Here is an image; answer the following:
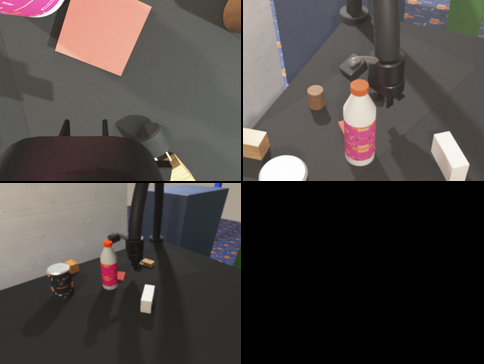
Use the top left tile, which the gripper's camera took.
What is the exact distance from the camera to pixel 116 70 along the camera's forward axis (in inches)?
6.08

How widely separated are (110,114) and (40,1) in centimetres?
11.5

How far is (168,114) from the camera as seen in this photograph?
7.25 inches

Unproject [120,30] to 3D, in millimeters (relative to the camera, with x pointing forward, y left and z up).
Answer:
(143, 0, 48)

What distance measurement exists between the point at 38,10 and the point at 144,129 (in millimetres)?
134

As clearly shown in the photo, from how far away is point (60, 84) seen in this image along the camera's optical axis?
160 millimetres

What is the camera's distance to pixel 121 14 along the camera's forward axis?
0.140 meters

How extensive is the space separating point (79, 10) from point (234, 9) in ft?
0.384

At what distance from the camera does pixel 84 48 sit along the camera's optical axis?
0.474ft

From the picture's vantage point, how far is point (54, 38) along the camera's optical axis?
146 mm

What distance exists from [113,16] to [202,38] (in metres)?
0.081

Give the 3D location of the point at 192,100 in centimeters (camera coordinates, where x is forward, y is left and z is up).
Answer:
(18.2, -7.0, -1.0)

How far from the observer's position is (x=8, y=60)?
0.148 m

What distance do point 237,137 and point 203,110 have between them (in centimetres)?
5.4

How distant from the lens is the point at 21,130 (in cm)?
17.2

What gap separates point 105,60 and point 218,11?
10.2 centimetres

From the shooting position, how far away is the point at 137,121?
0.183m

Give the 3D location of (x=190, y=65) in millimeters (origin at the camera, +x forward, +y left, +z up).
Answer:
(169, -63, 22)
